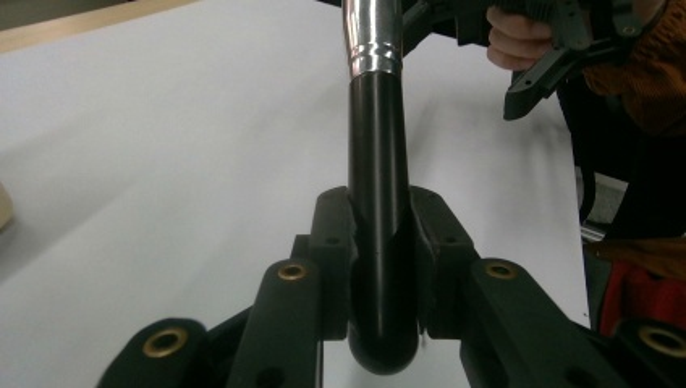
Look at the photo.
The spot at pixel (x=665, y=122) is how far from the spot at pixel (x=228, y=233) (m)? Answer in JSON. -> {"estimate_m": 0.374}
The handle at (x=377, y=210) is how far from the spot at pixel (x=308, y=249) (m)? Answer in JSON. -> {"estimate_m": 0.022}
The spot at pixel (x=376, y=361) is how far from the spot at pixel (x=55, y=143) (m)? Answer in JSON. -> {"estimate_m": 0.271}
The spot at pixel (x=450, y=71) is how far from the spot at pixel (x=136, y=254) (m)? Answer in JSON. -> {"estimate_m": 0.389}
Which sits in front relative to the camera, the spot at pixel (x=665, y=122) or the handle at (x=377, y=210)? Answer in JSON. -> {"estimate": "handle at (x=377, y=210)"}
what's the gap in depth from the spot at pixel (x=136, y=254) to the spot at pixel (x=55, y=143)
Answer in m. Answer in JSON. -> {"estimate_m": 0.054}
